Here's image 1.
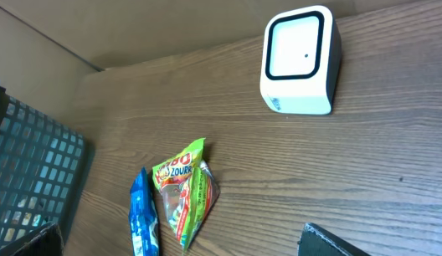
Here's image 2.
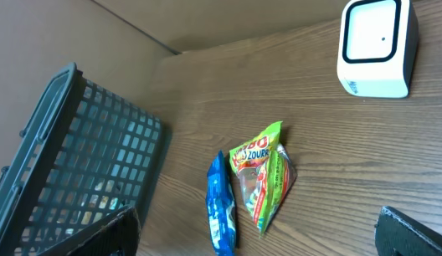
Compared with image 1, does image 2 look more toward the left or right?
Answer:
left
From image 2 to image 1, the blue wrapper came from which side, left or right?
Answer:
right
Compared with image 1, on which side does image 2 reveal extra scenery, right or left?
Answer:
left
